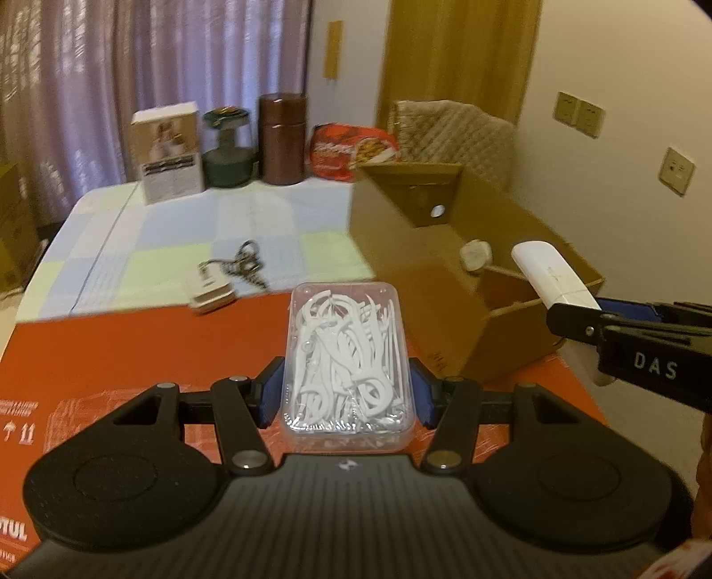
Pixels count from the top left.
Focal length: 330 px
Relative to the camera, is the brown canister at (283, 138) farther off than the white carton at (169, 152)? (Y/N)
Y
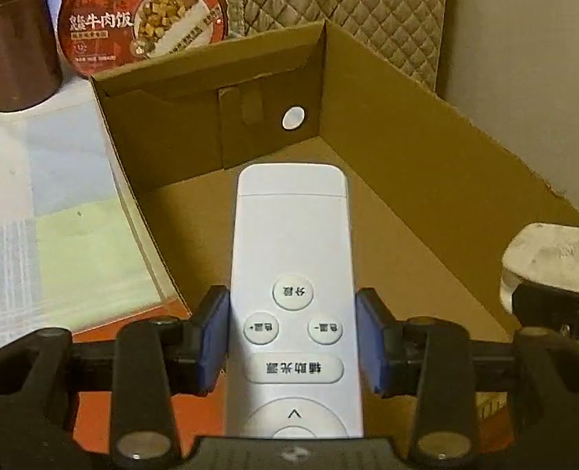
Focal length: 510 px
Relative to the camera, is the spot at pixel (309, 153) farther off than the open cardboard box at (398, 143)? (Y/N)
Y
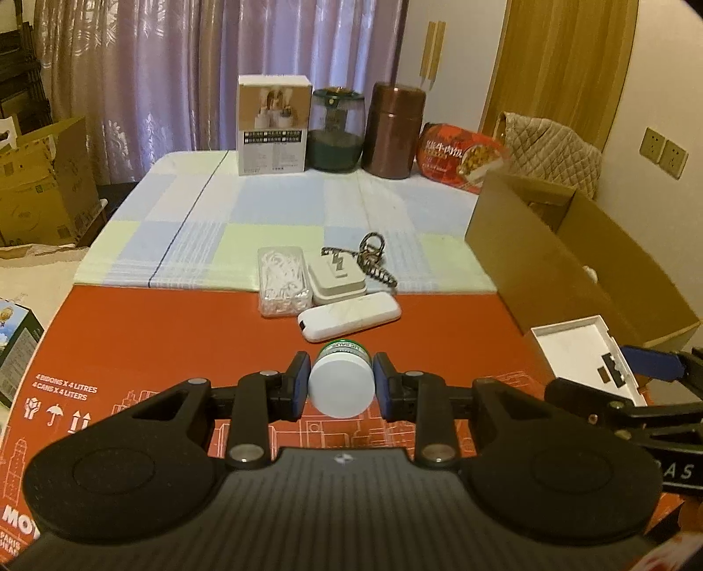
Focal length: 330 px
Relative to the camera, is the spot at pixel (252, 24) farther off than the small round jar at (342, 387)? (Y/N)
Y
